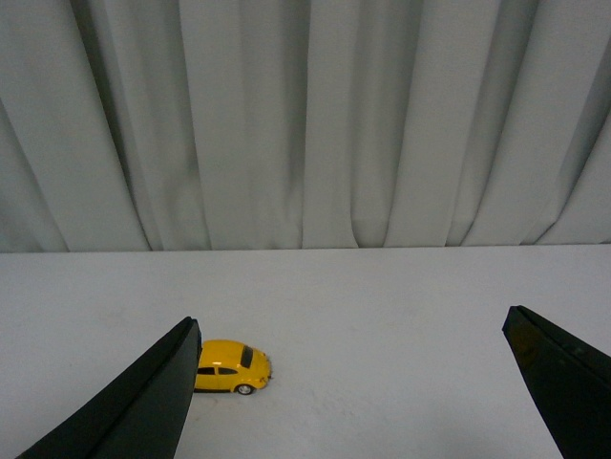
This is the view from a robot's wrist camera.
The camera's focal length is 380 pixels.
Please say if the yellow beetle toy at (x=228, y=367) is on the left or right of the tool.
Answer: left
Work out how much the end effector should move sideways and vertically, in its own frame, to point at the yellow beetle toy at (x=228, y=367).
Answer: left: 3.2 in / down: 8.4 in
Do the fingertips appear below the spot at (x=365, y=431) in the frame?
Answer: no
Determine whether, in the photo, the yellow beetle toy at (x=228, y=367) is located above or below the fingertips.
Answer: below
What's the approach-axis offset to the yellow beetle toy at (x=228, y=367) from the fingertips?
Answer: 6.5 in
